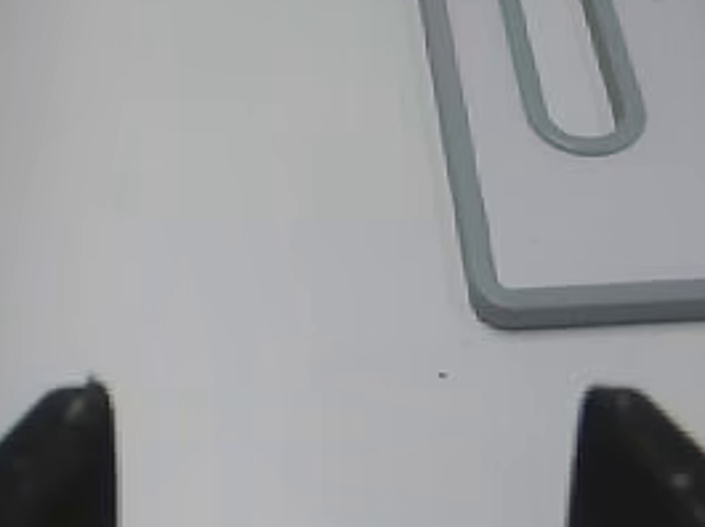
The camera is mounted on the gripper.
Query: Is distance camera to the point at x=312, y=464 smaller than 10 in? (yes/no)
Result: No.
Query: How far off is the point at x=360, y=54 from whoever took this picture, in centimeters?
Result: 45.7
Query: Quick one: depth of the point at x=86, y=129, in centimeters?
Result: 43.6
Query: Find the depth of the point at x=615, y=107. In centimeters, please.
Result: 43.9
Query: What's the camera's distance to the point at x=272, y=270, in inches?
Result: 16.0
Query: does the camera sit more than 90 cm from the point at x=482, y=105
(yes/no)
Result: No.
